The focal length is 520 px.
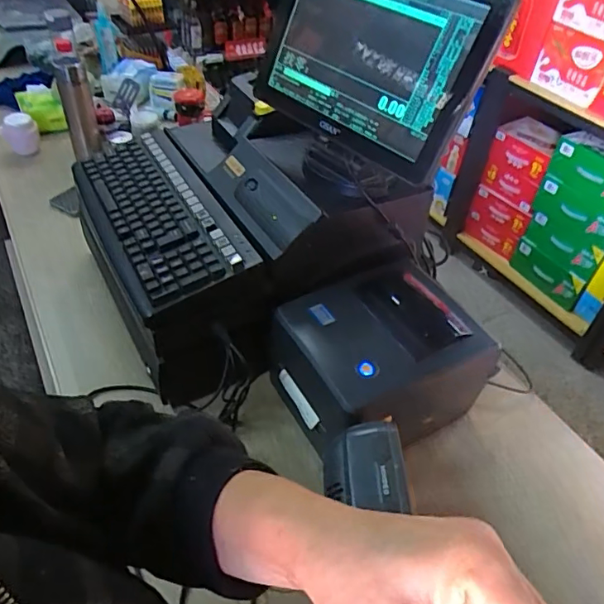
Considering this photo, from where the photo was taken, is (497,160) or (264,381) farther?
(497,160)

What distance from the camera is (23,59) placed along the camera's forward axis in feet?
4.913

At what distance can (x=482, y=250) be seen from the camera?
231.7 cm

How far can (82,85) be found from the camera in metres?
1.115

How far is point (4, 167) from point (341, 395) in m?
0.987

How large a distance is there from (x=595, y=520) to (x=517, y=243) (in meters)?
1.639

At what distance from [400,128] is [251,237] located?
222 millimetres

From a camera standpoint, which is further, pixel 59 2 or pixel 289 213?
pixel 59 2

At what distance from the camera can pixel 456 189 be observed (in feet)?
7.738

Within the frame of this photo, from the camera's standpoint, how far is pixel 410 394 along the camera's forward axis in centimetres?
59.6

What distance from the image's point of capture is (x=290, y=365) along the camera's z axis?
688 millimetres

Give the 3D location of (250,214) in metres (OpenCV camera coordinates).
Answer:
(-0.068, -0.115, 0.689)

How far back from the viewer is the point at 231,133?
82.9cm

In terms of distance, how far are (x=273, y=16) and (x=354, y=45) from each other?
49.1cm

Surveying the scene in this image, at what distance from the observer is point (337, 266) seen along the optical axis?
0.699 metres

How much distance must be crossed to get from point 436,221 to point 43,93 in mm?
1733

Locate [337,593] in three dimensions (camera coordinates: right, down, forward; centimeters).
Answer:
(1.5, 12.0, 21.4)

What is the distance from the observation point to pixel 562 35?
1712 mm

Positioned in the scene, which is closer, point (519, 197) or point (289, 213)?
point (289, 213)

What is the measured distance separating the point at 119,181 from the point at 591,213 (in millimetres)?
1659

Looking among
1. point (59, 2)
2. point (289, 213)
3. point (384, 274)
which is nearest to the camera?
point (289, 213)

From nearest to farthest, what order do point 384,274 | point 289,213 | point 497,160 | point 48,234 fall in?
point 289,213
point 384,274
point 48,234
point 497,160

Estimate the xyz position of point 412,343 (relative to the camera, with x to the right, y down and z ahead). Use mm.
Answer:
(135, 51, 634)
